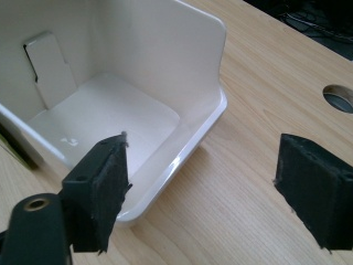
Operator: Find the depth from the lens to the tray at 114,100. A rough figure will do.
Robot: Around 10 in.
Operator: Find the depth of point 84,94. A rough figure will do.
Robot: Around 10 in.
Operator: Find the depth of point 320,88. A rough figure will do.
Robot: Around 12 in.
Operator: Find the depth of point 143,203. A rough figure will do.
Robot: Around 6 in.
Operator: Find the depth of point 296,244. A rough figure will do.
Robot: Around 7 in.
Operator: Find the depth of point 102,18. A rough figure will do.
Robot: Around 9 in.
